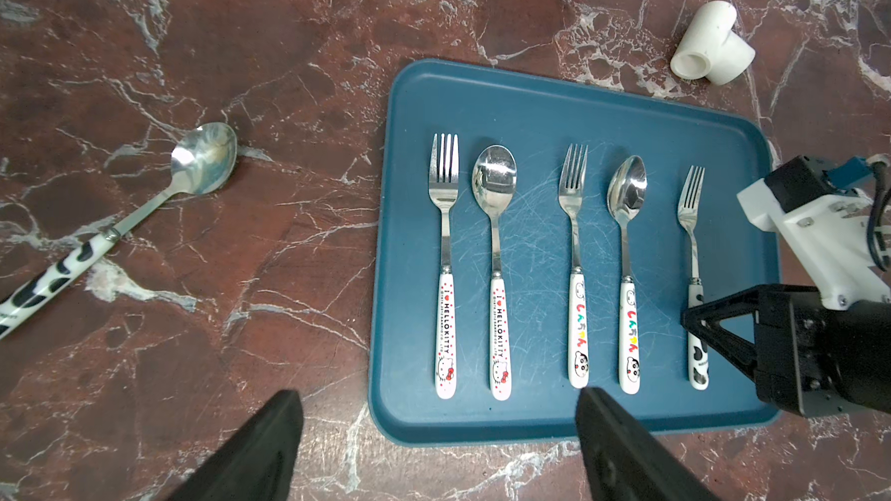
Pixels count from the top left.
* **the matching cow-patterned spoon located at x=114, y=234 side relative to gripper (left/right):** Left
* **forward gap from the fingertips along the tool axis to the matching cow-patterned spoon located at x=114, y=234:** 5 in
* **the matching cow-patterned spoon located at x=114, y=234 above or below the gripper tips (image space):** Above
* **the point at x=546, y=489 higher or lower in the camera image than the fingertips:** Lower
